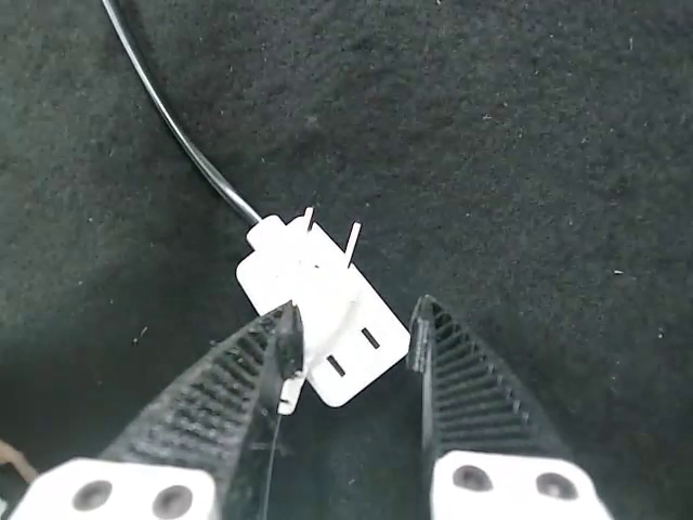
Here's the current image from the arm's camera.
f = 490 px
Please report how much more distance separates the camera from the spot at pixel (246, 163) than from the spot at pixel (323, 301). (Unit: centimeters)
2.9 cm.
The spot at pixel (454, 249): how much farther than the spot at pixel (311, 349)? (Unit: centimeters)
2.3 cm.
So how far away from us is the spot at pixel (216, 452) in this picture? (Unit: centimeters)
8.2 cm.
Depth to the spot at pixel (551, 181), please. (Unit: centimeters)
15.3 cm.
